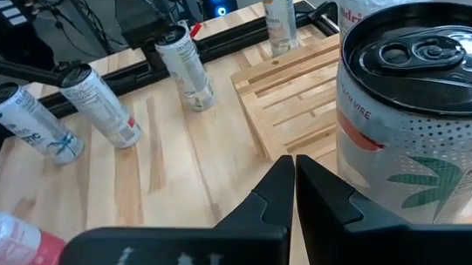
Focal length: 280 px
Someone told to hand over the right one of the silver can located at (174,45) and the tall can located at (84,87), as seen in this photo, gives the silver can located at (174,45). Was that wrong?
no
Which side of the image has the tall can located at (84,87) in it, right or left?
left
If this photo were flipped upside down, would the tall can located at (84,87) appear below the silver can located at (174,45)?
no
Once the picture is rotated 180 degrees, which would have the larger top-origin y pixel value, the tall can located at (84,87) or the silver can located at (174,45)?
the silver can
